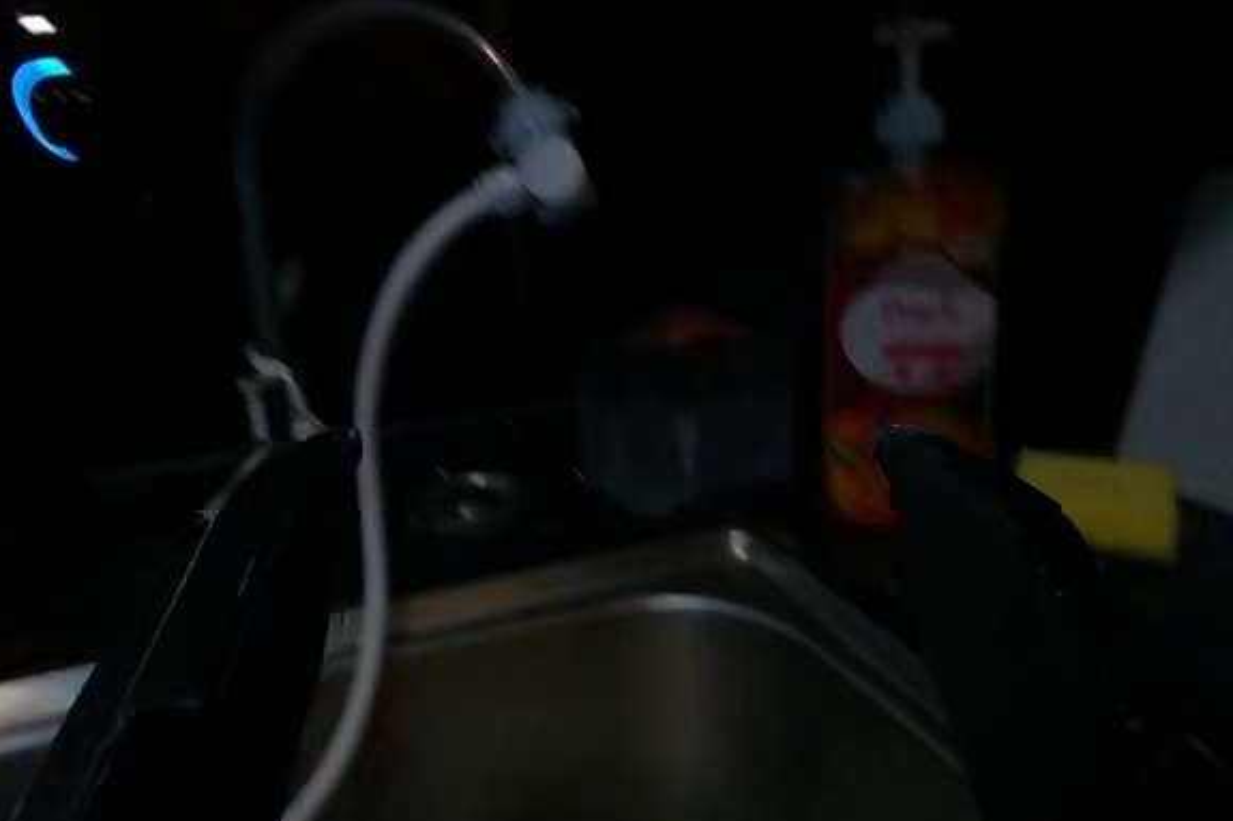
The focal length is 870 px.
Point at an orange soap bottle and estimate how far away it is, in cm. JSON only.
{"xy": [914, 339], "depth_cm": 44.3}
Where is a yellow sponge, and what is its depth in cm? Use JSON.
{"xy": [1096, 494], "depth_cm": 43.8}
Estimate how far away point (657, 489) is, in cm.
53.0
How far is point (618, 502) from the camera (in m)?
0.540
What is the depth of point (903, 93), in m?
0.440
